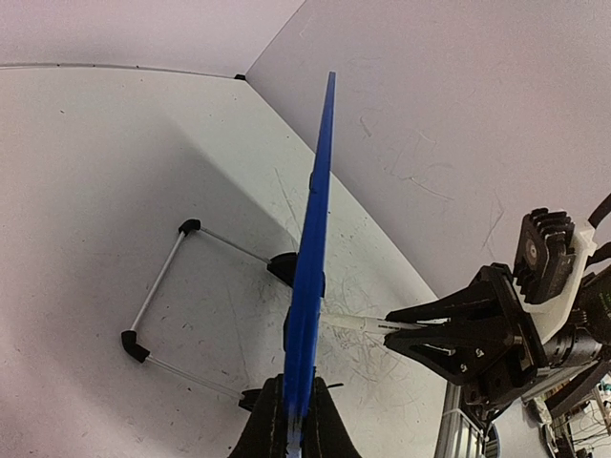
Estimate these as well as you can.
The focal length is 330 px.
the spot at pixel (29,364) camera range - 145 millimeters.
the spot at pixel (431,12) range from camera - 514 millimeters.
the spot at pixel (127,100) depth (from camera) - 378 millimeters.
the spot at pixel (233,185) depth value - 416 millimeters.
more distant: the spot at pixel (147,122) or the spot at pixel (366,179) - The spot at pixel (366,179).
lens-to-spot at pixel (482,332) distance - 178 millimeters.
